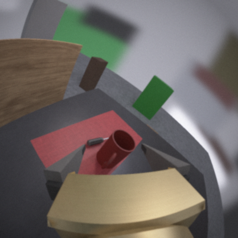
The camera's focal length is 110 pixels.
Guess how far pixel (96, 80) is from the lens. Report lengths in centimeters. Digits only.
228.7
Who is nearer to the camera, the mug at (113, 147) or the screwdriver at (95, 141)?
mug
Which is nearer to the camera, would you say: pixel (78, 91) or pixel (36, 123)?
pixel (36, 123)
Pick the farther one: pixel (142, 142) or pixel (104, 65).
pixel (104, 65)
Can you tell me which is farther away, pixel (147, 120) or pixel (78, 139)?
pixel (147, 120)
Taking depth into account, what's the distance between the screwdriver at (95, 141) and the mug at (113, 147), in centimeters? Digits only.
10.1
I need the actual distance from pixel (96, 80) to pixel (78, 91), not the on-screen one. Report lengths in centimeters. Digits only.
46.8
